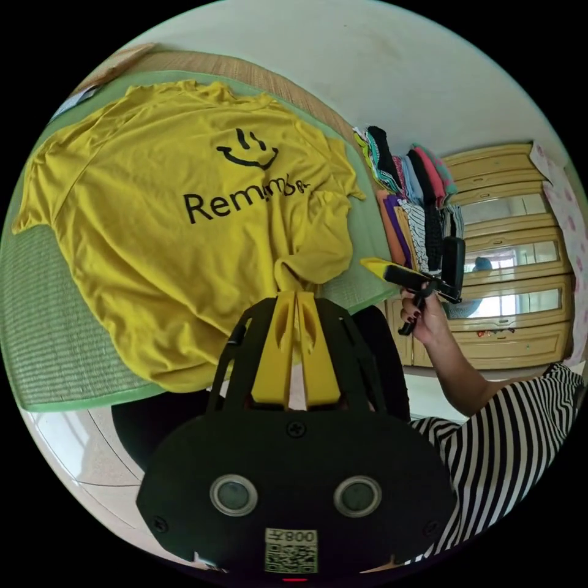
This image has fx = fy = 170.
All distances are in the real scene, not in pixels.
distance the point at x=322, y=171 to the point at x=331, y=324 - 390 mm.
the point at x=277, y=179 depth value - 237 mm.
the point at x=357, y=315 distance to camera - 379 mm.
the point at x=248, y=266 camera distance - 196 mm.
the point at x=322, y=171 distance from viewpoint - 332 mm.
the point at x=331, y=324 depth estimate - 94 mm.
